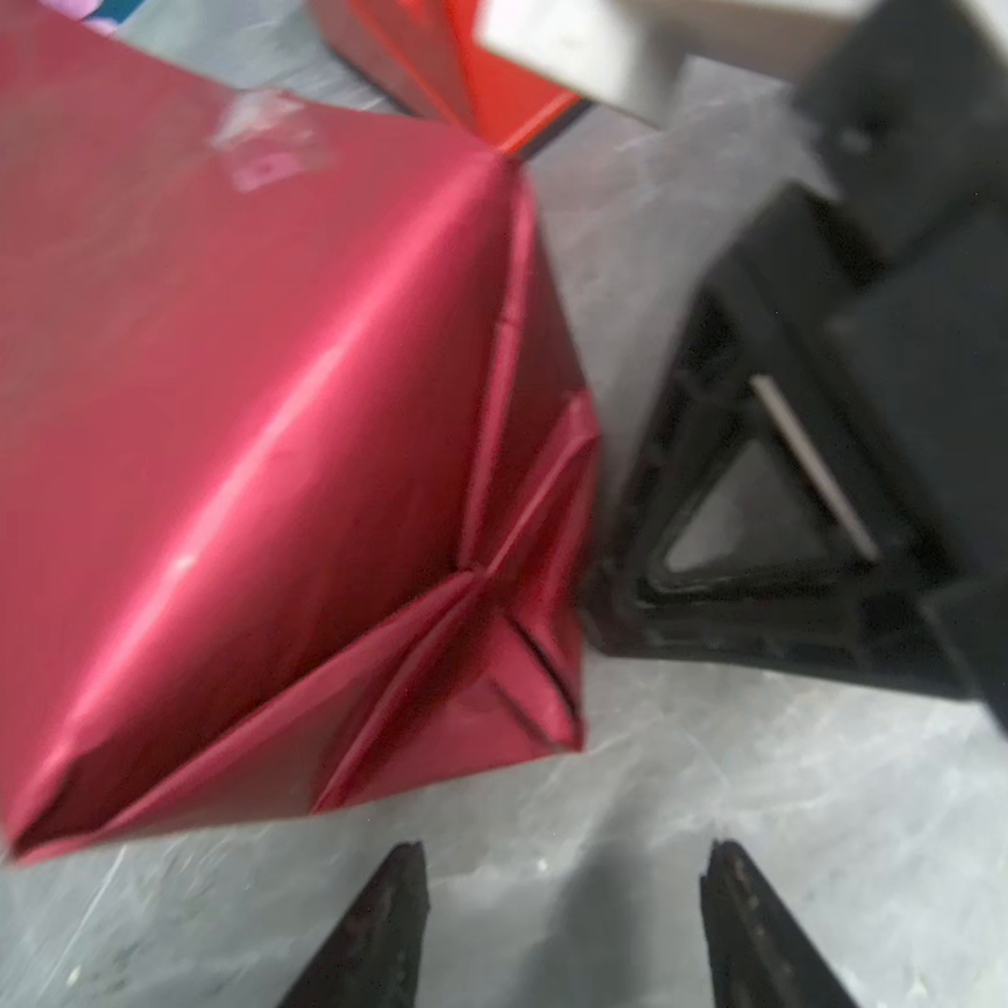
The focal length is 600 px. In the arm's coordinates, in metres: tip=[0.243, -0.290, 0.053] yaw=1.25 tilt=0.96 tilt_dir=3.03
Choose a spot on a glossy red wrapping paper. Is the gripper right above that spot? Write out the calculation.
Glossy red wrapping paper: at (173, 437)
Where the gripper would land: (619, 874)
Offset right in the image ≈ -0.056 m
Offset up in the image ≈ 0.063 m
Image right, in the arm's axes = (cos(yaw), sin(yaw)) = (cos(1.25), sin(1.25)) = (0.315, 0.949)
Image up, in the arm's axes = (-sin(yaw), cos(yaw)) = (-0.949, 0.315)
Move = offset right × image right + offset up × image up = -0.056 × (0.315, 0.949) + 0.063 × (-0.949, 0.315) = (-0.077, -0.033) m
New position = tip + move = (0.243, -0.290) + (-0.077, -0.033) = (0.166, -0.323) m
Length of the move = √((-0.077)² + (-0.033)²) = 0.084 m
Lined up (within 0.02 m)? 0.084 ≥ 0.02, so no
